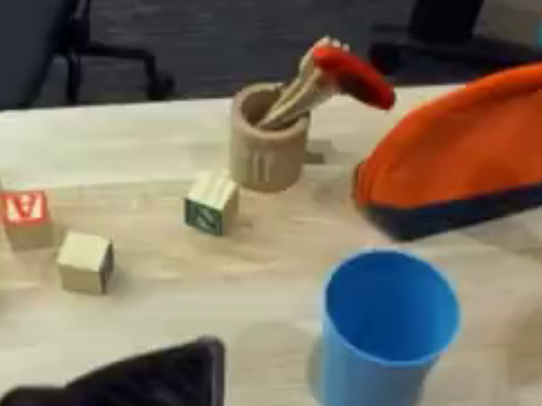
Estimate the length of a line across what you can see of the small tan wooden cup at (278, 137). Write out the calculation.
True size ~ 5.6 cm
Endpoints: (232, 136), (308, 139)
Apparent size = sqrt((308 - 232)**2 + (139 - 136)**2) = 76 px
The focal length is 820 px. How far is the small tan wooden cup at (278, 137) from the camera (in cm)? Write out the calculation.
Depth = focal length * true size / apparent size = 820 * 5.6 / 76 = 60.4 cm
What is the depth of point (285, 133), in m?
0.586
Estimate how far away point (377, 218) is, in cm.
60.4
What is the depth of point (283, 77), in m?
1.979
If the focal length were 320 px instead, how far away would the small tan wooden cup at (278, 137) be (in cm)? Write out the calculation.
Depth = focal length * true size / apparent size = 320 * 5.6 / 76 = 23.6 cm
